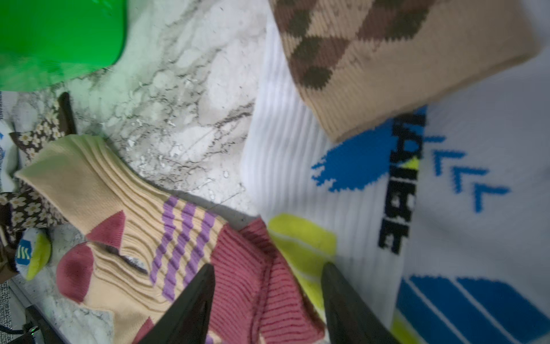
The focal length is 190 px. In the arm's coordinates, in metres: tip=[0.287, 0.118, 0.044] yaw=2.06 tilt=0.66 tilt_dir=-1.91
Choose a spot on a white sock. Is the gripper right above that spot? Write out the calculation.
White sock: pixel (461, 224)
Going straight down, the gripper lands at: (284, 260)
Error right in the picture ≈ 0.076 m
Error up in the picture ≈ 0.030 m
Picture right, in the arm's axes = (cos(yaw), sin(yaw)) = (cos(2.06), sin(2.06)) = (-0.470, 0.883)
Picture up, in the arm's axes = (-sin(yaw), cos(yaw)) = (-0.883, -0.470)
Move = error right × picture right + error up × picture up = 0.076 × (-0.470, 0.883) + 0.030 × (-0.883, -0.470) = (-0.062, 0.053) m
New position = tip + move = (0.287, 0.118) + (-0.062, 0.053) = (0.225, 0.171) m
Length of the move = √((-0.062)² + 0.053²) = 0.082 m
Lined up (within 0.02 m)? 0.082 ≥ 0.02, so no
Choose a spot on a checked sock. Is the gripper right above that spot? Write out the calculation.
Checked sock: pixel (416, 54)
Going straight down, the gripper lands at: (284, 260)
Error right in the picture ≈ 0.060 m
Error up in the picture ≈ 0.094 m
Picture right, in the arm's axes = (cos(yaw), sin(yaw)) = (cos(2.06), sin(2.06)) = (-0.470, 0.883)
Picture up, in the arm's axes = (-sin(yaw), cos(yaw)) = (-0.883, -0.470)
Move = error right × picture right + error up × picture up = 0.060 × (-0.470, 0.883) + 0.094 × (-0.883, -0.470) = (-0.111, 0.009) m
New position = tip + move = (0.287, 0.118) + (-0.111, 0.009) = (0.176, 0.127) m
Length of the move = √((-0.111)² + 0.009²) = 0.111 m
Lined up (within 0.02 m)? 0.111 ≥ 0.02, so no
